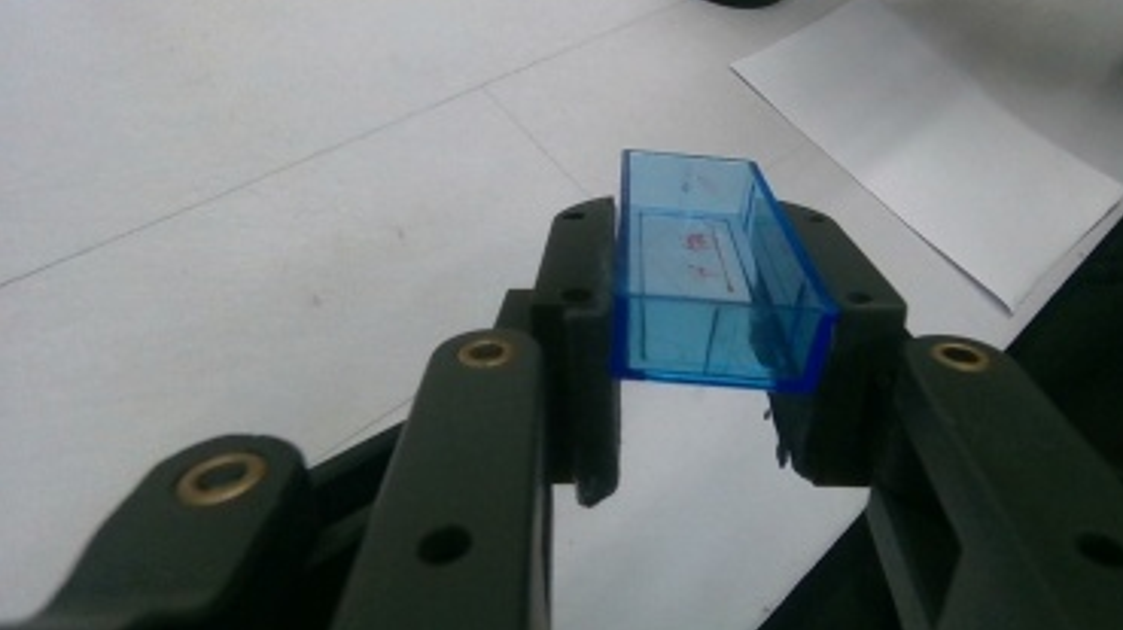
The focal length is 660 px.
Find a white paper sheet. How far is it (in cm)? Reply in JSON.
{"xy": [993, 193], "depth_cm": 27.2}
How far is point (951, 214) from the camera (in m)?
0.260
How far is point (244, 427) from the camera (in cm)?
16.8
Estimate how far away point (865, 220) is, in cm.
25.0
